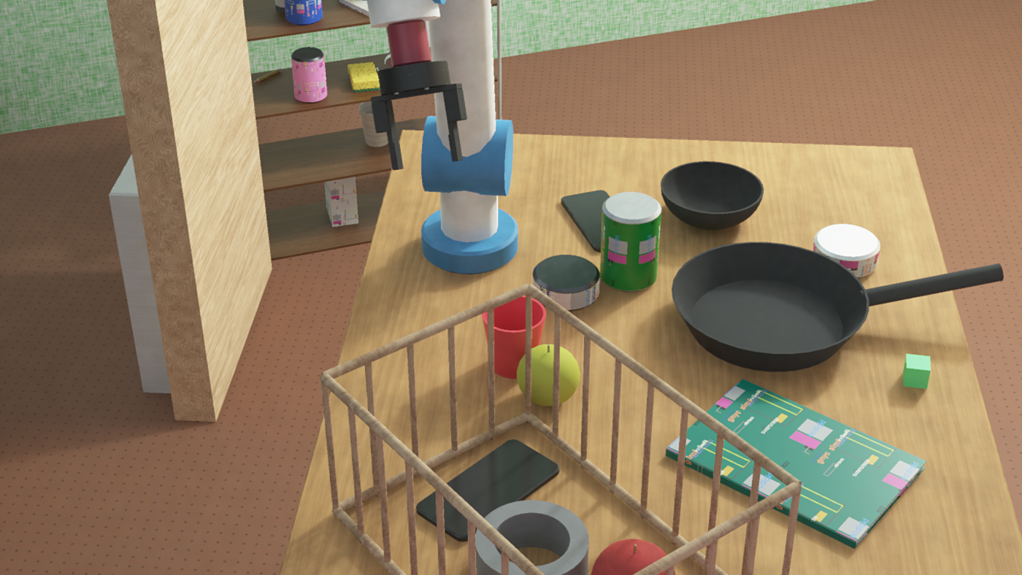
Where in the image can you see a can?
(630, 241)

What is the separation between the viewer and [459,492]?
1.645 metres

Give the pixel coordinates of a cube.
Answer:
[916, 371]

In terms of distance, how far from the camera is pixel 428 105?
4.327 m

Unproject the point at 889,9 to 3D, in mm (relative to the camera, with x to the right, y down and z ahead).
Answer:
(1193, -875, 4846)

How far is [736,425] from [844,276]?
306mm

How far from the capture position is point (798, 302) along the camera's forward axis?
1.941 m

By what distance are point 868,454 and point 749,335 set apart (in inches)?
9.91

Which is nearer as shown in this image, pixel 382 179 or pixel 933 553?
pixel 933 553

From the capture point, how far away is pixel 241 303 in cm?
335.9

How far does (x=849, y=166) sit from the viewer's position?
87.82 inches

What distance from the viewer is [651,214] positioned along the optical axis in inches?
75.35

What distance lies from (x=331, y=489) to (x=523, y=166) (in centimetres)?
76.2

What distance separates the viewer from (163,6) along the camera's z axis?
8.843 ft

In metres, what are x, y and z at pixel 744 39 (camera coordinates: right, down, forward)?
(0.711, -0.753, 4.671)

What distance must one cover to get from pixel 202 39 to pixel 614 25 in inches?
76.36

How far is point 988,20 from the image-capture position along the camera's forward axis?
478.2cm

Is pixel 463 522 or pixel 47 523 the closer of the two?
pixel 463 522
